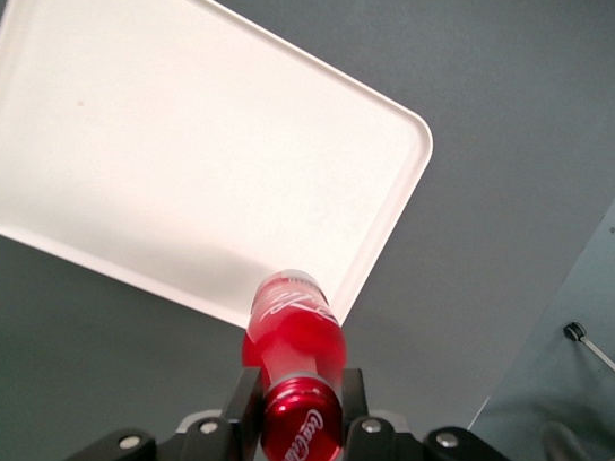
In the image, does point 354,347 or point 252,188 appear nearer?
point 252,188

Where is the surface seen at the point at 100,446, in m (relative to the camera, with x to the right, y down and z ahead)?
(-0.048, 0.051, 0.101)

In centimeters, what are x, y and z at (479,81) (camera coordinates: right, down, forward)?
(16.9, -14.5, 42.2)

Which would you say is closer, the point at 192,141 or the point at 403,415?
the point at 192,141

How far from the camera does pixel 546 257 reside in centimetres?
47.5

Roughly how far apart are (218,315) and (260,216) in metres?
0.11

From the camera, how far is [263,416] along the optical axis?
139 mm

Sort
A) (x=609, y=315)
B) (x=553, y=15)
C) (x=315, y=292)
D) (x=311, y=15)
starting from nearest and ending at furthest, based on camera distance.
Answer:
(x=315, y=292) < (x=311, y=15) < (x=553, y=15) < (x=609, y=315)

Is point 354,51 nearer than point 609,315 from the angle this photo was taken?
Yes

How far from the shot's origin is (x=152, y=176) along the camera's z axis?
1.322ft

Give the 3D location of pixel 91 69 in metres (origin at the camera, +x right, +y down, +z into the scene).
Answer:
(-0.183, -0.136, 0.377)

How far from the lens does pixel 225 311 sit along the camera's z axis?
0.44 meters

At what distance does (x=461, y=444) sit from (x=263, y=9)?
15.09 inches

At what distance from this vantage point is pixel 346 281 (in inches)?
17.65

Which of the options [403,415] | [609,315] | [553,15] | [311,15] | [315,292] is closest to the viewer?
[315,292]

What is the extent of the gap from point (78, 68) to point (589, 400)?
1787 millimetres

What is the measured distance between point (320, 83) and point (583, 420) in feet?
5.52

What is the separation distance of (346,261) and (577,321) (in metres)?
1.31

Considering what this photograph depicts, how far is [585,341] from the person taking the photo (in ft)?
4.52

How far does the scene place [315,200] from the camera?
42.7 cm

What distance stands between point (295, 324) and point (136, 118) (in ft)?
0.93

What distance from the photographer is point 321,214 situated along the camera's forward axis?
0.43 m

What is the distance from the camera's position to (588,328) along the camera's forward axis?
55.47 inches
